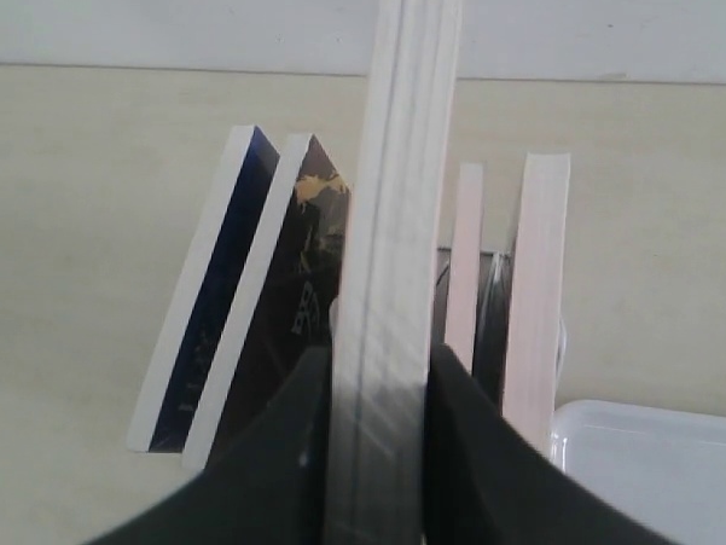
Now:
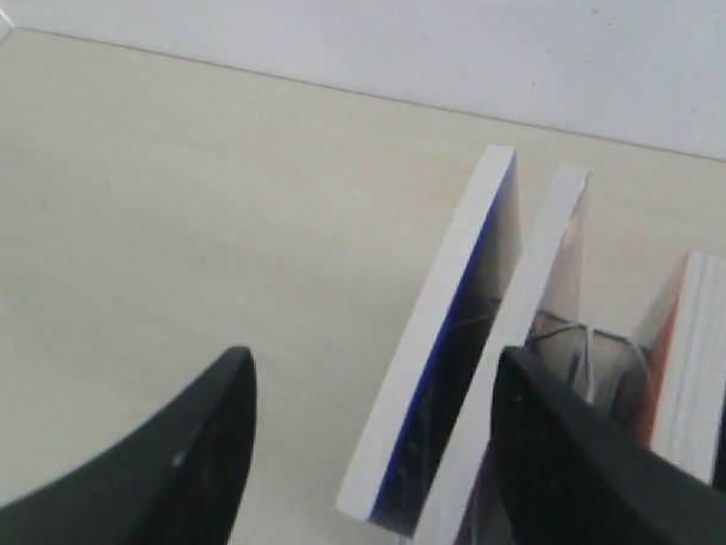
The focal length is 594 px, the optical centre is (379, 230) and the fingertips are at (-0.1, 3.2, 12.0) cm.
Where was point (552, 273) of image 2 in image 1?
[286, 221]
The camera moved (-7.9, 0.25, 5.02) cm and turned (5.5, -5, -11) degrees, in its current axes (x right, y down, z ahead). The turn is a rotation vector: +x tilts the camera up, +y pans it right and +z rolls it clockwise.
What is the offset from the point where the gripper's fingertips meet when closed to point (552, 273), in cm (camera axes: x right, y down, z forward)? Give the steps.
Match in image 1: (286, 221)
Lens distortion: small
Without the rotation = (286, 221) rotated by (-5.5, 5, 11) degrees = (336, 265)
Shift in x = 336 − 552 = -216 px
Pixels from centre = 336 − 379 = -43 px
Depth = (focal length × move right − pixels from centre × move ahead) / shift = (594 × (-7.9) − (-43) × 5.02) / (-216) = (-4692.6 − (-215.86)) / (-216) = -4476.74 / (-216) = 20.7 cm
Right of the camera = (x − centre x) × depth / focal length = (552 − 379) × 20.7 / 594 = 6.0 cm
Down from the camera = (y − centre y) × depth / focal length = (273 − 230) × 20.7 / 594 = 1.5 cm
From the fingertips = (right, down, depth) − fingertips = (6.0, 1.5, 20.7) − (-0.1, 3.2, 12.0) = (6.1, -1.7, 8.7) cm
Between the fingers? no
